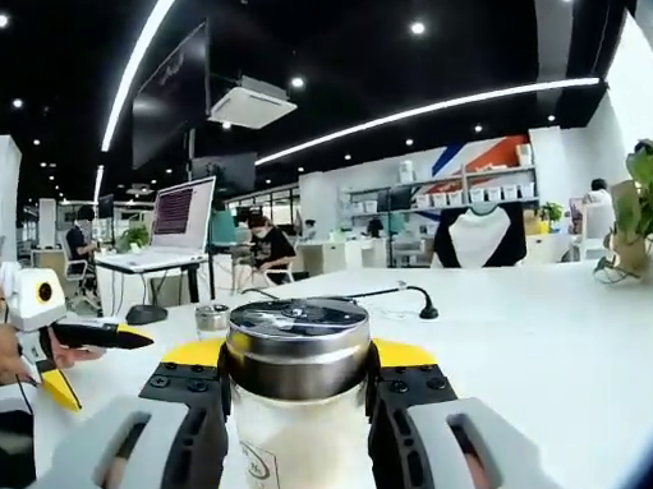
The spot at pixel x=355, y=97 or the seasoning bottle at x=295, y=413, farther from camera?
spot at pixel x=355, y=97
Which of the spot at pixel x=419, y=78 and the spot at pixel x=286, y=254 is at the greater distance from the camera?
spot at pixel x=419, y=78
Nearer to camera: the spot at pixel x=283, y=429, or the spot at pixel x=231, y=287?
spot at pixel x=283, y=429
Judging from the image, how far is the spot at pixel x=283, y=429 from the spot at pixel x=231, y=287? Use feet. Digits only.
7.8
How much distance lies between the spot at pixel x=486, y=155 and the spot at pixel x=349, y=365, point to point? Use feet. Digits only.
17.9
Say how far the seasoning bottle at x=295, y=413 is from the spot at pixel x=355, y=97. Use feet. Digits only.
13.9
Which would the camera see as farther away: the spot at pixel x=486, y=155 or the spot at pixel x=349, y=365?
spot at pixel x=486, y=155
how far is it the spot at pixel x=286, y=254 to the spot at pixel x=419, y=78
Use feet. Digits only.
9.7
